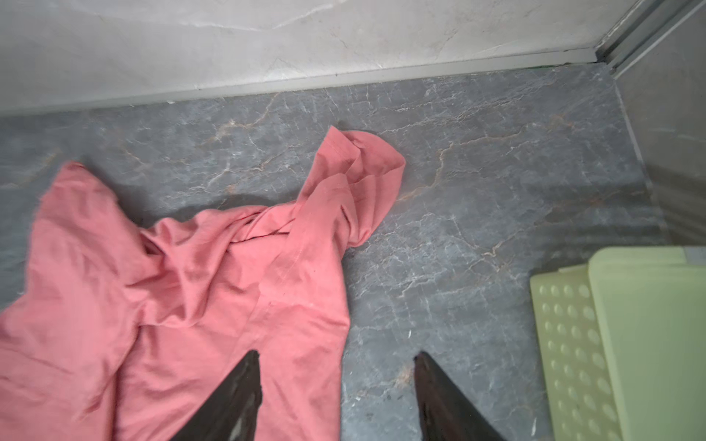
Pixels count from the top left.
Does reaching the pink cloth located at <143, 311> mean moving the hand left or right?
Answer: Left.
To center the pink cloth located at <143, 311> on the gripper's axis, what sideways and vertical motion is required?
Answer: Left 22.0 cm, down 12.8 cm.
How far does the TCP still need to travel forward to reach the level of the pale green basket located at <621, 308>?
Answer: 11.3 cm.
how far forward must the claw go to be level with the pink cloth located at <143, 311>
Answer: 15.2 cm.
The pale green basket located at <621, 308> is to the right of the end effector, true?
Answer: Yes.
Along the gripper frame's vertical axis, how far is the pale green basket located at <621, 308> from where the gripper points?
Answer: Down 9.0 cm.
